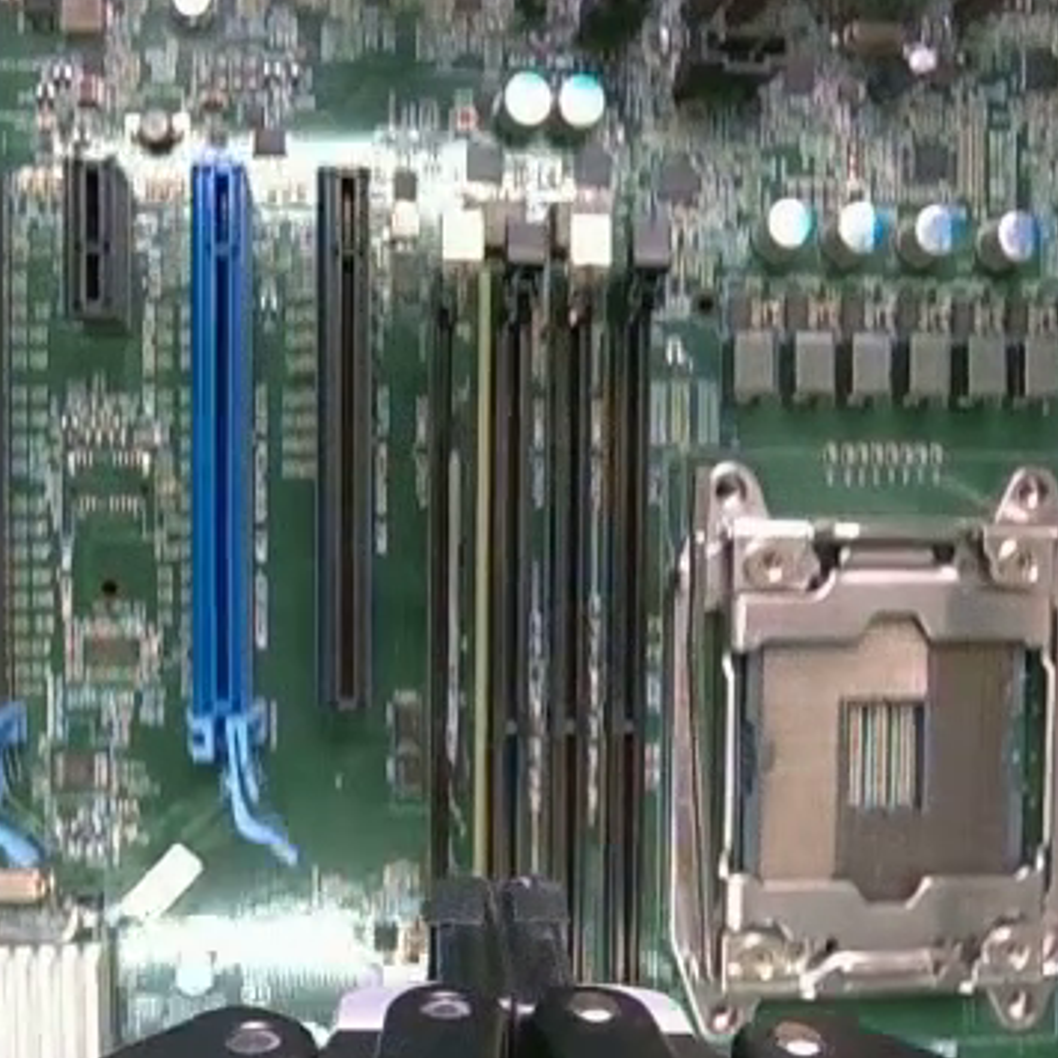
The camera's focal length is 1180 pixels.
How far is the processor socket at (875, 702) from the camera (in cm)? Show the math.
Real span ≈ 8.3 cm
Edges: (874, 523), (879, 989)
Span in pixels = √((879 - 874)² + (989 - 523)²) = 466 px
Depth = focal length · real span / span in pixels = 1180 · 8.3 / 466 = 21.0 cm
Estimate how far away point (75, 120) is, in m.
0.196
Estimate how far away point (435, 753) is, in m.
0.202
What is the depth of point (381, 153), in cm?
20.0
